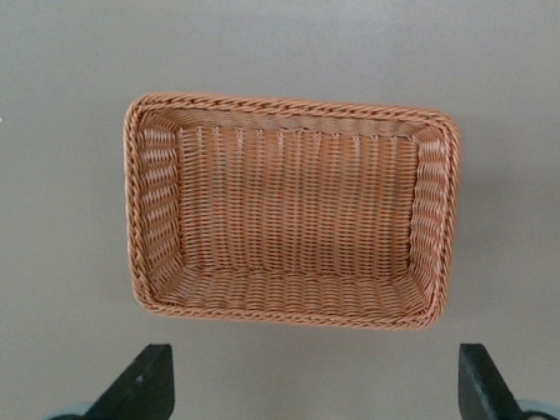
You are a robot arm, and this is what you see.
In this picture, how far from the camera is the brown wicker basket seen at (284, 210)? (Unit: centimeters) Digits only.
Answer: 57.0
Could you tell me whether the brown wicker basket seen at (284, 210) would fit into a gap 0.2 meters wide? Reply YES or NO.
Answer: NO.
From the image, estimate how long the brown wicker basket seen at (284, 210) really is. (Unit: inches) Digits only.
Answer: 13.5
